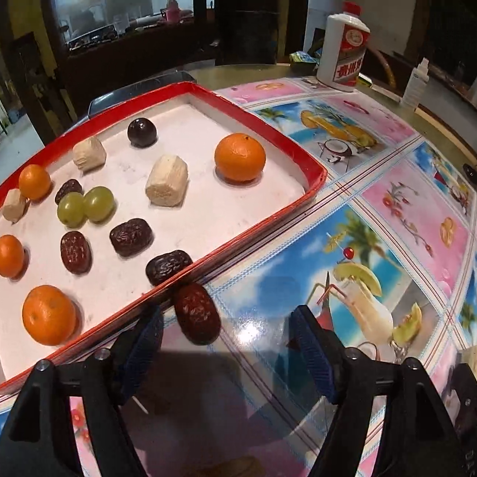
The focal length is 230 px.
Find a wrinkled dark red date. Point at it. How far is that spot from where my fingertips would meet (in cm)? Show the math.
Where the fingertips would meet: pixel (227, 306), depth ≈ 13.1 cm
Wrinkled dark red date: pixel (196, 312), depth ≈ 10.8 cm
Forward = object depth - fingertip depth = 10.8 - 13.1 = -2.3 cm
Right of the fingertips ≈ -1.5 cm
Down from the fingertips ≈ -0.3 cm
Distance = √(forward² + right² + down²) = √((-2.3)² + (-1.5)² + (-0.3)²) = 2.8 cm
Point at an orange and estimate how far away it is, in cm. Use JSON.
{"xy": [239, 156], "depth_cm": 14.1}
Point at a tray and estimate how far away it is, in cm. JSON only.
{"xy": [221, 217], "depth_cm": 15.0}
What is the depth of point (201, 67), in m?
0.420
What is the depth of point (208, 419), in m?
0.095
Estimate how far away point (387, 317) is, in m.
0.118
